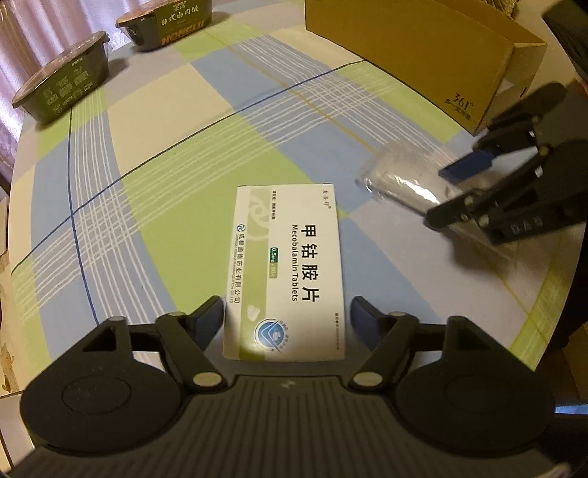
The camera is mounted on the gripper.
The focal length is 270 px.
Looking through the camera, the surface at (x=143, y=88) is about 13 in away.
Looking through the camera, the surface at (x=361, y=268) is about 8 in away.
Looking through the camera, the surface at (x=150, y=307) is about 7 in away.
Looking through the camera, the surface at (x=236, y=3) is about 19 in away.
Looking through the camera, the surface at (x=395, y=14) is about 9 in away.
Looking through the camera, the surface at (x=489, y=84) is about 8 in away.
